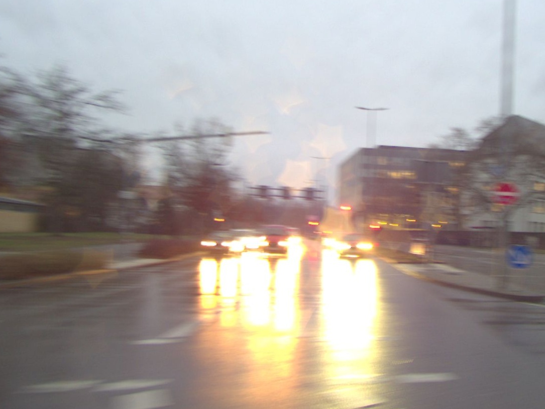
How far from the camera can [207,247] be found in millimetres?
29660

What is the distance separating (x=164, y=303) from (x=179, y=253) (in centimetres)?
1778

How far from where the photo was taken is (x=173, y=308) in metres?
9.74

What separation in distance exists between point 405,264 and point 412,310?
43.9ft

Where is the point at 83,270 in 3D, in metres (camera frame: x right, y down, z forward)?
(-6.34, 2.16, 17.38)

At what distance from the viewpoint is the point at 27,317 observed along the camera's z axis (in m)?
8.83

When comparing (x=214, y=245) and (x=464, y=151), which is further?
(x=464, y=151)

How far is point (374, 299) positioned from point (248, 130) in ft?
41.7

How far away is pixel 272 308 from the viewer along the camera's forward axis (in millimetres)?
9745

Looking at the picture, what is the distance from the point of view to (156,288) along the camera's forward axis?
13.1 m

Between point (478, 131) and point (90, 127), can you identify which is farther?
point (478, 131)

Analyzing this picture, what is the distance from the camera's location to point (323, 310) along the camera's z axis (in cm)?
940

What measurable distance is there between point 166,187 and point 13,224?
22.1 meters

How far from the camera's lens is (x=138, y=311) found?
30.7 ft

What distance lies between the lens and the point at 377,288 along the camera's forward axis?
13.0 metres

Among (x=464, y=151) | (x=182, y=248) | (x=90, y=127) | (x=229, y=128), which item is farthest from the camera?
(x=464, y=151)

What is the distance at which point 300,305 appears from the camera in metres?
10.1

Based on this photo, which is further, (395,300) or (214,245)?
(214,245)

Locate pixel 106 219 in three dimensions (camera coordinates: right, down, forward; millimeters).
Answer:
(-23701, 2216, 74360)

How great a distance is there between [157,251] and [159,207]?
144ft

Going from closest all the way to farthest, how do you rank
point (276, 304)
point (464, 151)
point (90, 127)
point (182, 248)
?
1. point (276, 304)
2. point (182, 248)
3. point (90, 127)
4. point (464, 151)

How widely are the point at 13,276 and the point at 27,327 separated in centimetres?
726

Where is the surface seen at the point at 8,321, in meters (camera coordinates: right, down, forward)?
(-4.24, 1.84, 8.41)
